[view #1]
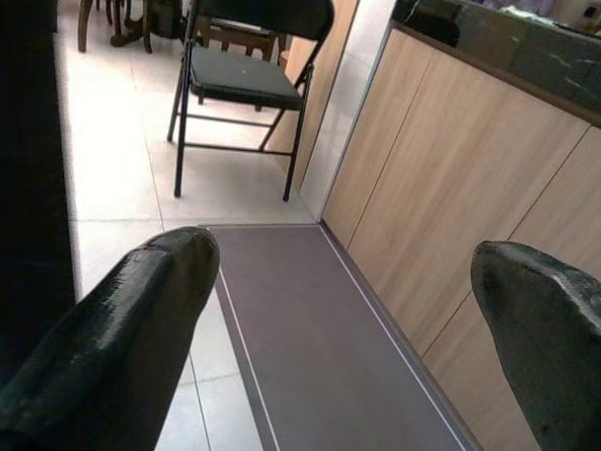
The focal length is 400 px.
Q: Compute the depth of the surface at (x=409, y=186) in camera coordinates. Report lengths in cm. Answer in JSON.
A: {"answer_cm": 113.2}
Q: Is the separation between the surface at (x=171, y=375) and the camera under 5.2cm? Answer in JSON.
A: {"answer": false}
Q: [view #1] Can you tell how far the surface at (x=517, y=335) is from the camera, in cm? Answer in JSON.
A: {"answer_cm": 8.2}
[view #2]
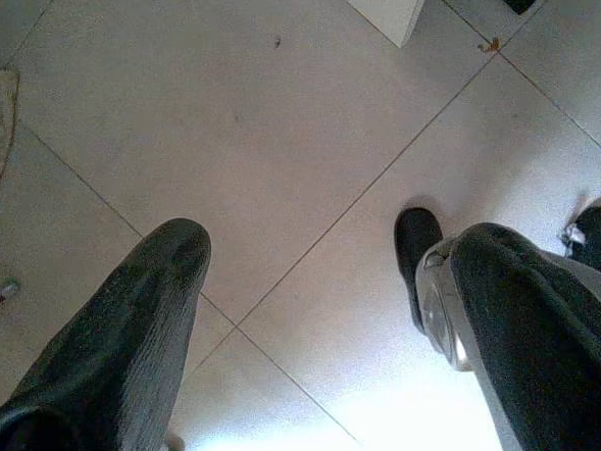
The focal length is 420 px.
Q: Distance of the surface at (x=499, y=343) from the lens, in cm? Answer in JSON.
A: {"answer_cm": 8.2}
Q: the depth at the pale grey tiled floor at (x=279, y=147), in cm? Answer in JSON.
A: {"answer_cm": 63.0}
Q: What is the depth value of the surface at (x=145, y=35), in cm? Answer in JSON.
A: {"answer_cm": 64.1}
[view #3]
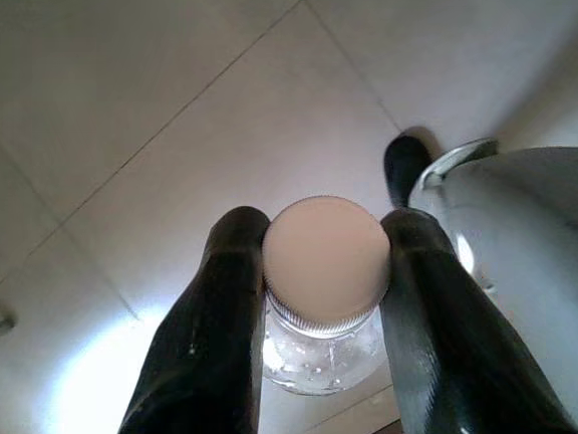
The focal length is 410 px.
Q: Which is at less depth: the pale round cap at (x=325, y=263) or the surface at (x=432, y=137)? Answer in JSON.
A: {"answer": "pale round cap at (x=325, y=263)"}
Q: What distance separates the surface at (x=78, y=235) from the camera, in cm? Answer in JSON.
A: {"answer_cm": 75.1}
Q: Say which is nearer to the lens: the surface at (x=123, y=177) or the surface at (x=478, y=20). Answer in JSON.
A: {"answer": "surface at (x=478, y=20)"}
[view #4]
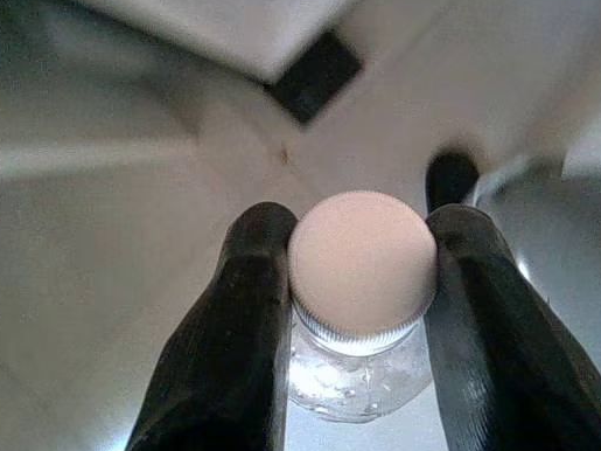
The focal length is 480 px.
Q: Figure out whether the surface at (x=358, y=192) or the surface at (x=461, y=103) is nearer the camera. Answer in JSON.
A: {"answer": "surface at (x=358, y=192)"}
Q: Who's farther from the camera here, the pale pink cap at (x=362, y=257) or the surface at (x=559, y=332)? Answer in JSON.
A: {"answer": "pale pink cap at (x=362, y=257)"}
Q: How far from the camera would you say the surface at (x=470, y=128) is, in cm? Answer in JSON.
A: {"answer_cm": 59.0}
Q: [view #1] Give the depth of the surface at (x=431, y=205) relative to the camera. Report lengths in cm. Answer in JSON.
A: {"answer_cm": 105.9}
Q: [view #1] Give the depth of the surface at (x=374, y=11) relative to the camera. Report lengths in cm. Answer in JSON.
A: {"answer_cm": 121.2}
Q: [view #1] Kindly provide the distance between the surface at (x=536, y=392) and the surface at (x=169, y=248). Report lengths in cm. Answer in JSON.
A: {"answer_cm": 7.8}
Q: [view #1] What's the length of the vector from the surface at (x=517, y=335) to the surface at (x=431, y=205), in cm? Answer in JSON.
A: {"answer_cm": 102.6}
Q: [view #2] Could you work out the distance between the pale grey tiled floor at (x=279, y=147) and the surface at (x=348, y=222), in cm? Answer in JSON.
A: {"answer_cm": 15.4}
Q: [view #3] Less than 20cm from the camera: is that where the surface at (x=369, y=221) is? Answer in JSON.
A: {"answer": true}
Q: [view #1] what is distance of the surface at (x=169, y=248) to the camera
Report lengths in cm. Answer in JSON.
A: {"answer_cm": 8.0}
